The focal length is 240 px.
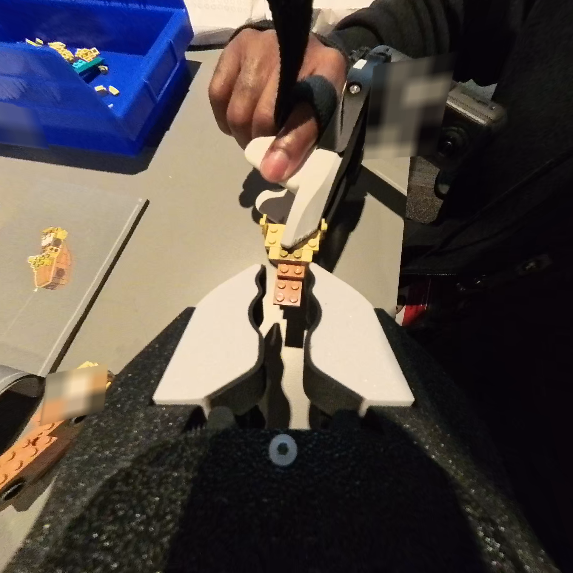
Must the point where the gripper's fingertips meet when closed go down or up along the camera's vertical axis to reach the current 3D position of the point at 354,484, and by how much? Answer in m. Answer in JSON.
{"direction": "down", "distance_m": 0.047}

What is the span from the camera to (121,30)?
32.5 centimetres

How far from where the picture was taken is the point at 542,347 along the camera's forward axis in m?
0.148

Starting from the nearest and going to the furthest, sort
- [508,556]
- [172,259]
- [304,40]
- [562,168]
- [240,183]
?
[508,556]
[304,40]
[562,168]
[172,259]
[240,183]

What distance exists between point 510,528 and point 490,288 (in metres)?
0.190

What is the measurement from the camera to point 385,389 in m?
0.065

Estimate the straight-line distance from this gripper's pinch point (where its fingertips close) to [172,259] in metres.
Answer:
0.142

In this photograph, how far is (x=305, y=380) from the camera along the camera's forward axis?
0.075 meters

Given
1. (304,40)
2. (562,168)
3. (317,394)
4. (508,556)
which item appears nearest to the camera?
(508,556)

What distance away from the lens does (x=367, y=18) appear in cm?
20.6

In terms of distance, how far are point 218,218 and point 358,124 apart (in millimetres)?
160

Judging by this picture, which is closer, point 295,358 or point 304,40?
point 304,40

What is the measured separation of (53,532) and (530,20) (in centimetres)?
34.9

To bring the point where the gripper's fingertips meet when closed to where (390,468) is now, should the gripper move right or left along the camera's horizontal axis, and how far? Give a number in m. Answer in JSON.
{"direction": "right", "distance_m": 0.021}

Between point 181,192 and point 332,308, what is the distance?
241 mm

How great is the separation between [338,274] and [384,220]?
3.15 inches

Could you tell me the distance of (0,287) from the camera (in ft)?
0.712

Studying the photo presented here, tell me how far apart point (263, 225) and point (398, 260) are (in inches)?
6.01

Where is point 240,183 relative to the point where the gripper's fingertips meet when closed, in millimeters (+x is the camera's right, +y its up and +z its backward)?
(-51, 104, -124)

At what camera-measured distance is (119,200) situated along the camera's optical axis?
0.834 feet

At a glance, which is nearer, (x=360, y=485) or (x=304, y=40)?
(x=360, y=485)

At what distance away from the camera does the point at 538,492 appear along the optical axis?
0.488ft

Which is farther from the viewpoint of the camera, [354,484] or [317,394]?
[317,394]

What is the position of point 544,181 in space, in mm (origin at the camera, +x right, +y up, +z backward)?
(157, 64, -146)

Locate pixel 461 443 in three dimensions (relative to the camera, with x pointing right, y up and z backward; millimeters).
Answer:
(39, -35, -54)

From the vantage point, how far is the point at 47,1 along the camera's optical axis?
1.022 ft

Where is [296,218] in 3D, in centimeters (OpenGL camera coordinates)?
(0.5, 3.8, -13.2)
